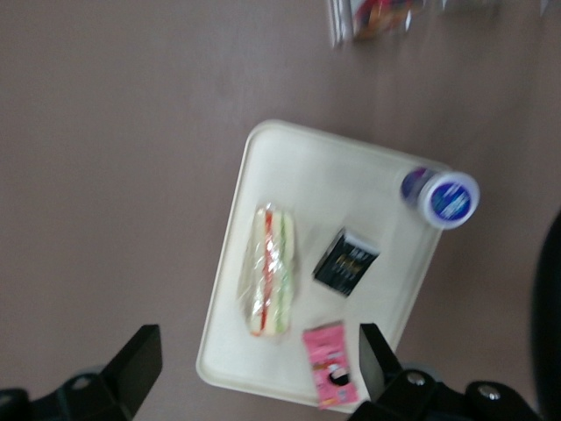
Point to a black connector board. This image doesn't seem to have a black connector board in it.
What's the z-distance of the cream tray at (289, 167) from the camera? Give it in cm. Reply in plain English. Measured from the camera, the cream tray at (289, 167) is 41.6 centimeters away.
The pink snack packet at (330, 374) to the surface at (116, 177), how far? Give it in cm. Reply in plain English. The pink snack packet at (330, 374) and the surface at (116, 177) sit about 39.1 centimeters from each other.
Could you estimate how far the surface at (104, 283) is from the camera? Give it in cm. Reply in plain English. The surface at (104, 283) has a depth from the camera of 45.7 centimeters.
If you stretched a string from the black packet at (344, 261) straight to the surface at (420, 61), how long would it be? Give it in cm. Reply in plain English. A straight line from the black packet at (344, 261) to the surface at (420, 61) would be 25.2 centimeters long.
